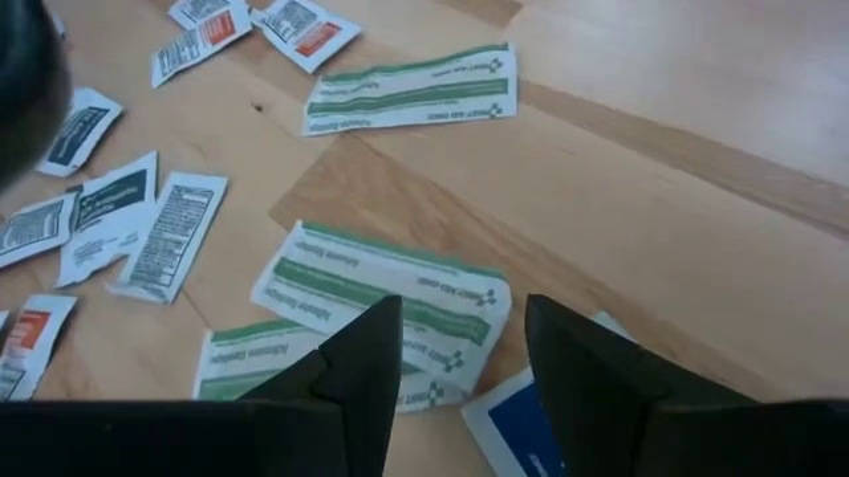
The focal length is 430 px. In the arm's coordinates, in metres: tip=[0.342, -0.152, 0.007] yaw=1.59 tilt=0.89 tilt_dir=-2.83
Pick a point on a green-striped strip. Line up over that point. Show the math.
Green-striped strip: pixel (464, 326)
Where the gripper would land: (481, 334)
Gap right in the picture ≈ -0.005 m
Gap up in the picture ≈ 0.002 m
Picture right, in the arm's axes = (cos(yaw), sin(yaw)) = (cos(1.59), sin(1.59)) = (-0.019, 1.000)
Picture up, in the arm's axes = (-sin(yaw), cos(yaw)) = (-1.000, -0.019)
Move = gap right * picture right + gap up * picture up = -0.005 * (-0.019, 1.000) + 0.002 * (-1.000, -0.019) = (-0.002, -0.005) m
Target = tip + move = (0.342, -0.152) + (-0.002, -0.005) = (0.340, -0.157) m
Distance to move = sqrt((-0.002)^2 + (-0.005)^2) = 0.005 m
Lined up already (within 0.02 m)? 0.005 < 0.02, so yes
